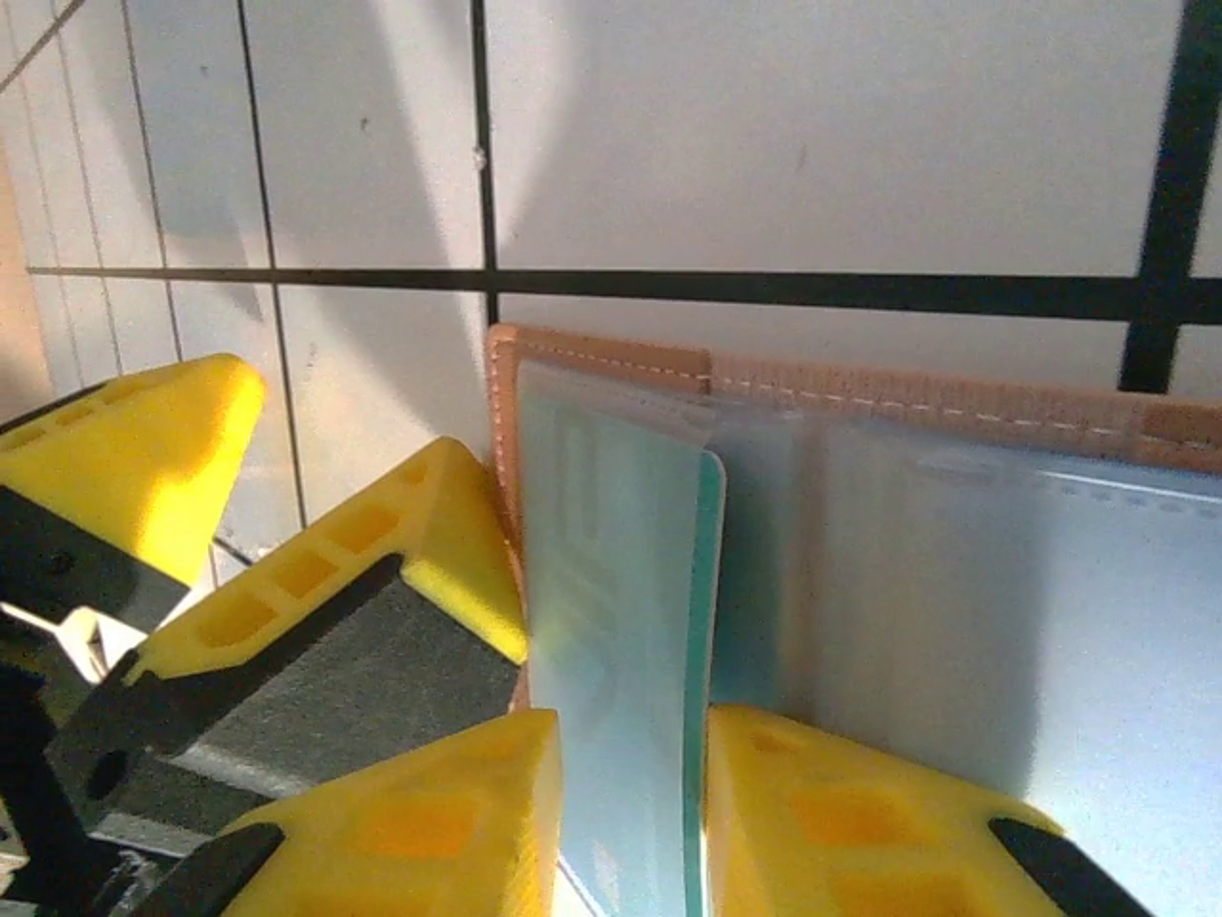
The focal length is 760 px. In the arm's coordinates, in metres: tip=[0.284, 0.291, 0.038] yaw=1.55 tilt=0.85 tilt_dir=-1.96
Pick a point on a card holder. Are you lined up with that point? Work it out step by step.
Card holder: pixel (993, 629)
Where the gripper would land if lowered straight down: (676, 718)
Gap right in the picture ≈ 0.036 m
Gap up in the picture ≈ 0.021 m
Picture right, in the arm's axes = (cos(yaw), sin(yaw)) = (cos(1.55), sin(1.55)) = (0.021, 1.000)
Picture up, in the arm's axes = (-sin(yaw), cos(yaw)) = (-1.000, 0.021)
Move = gap right × picture right + gap up × picture up = 0.036 × (0.021, 1.000) + 0.021 × (-1.000, 0.021) = (-0.020, 0.036) m
New position = tip + move = (0.284, 0.291) + (-0.020, 0.036) = (0.264, 0.327) m
Length of the move = √((-0.020)² + 0.036²) = 0.041 m
Lined up (within 0.02 m)? 0.041 ≥ 0.02, so no
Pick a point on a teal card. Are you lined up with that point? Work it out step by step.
Teal card: pixel (621, 595)
Where the gripper would land if lowered straight down: (676, 718)
Gap right in the picture ≈ -0.011 m
Gap up in the picture ≈ 0.014 m
Picture right, in the arm's axes = (cos(yaw), sin(yaw)) = (cos(1.55), sin(1.55)) = (0.021, 1.000)
Picture up, in the arm's axes = (-sin(yaw), cos(yaw)) = (-1.000, 0.021)
Move = gap right × picture right + gap up × picture up = -0.011 × (0.021, 1.000) + 0.014 × (-1.000, 0.021) = (-0.014, -0.011) m
New position = tip + move = (0.284, 0.291) + (-0.014, -0.011) = (0.270, 0.280) m
Length of the move = √((-0.014)² + (-0.011)²) = 0.018 m
Lined up (within 0.02 m)? 0.018 < 0.02, so yes
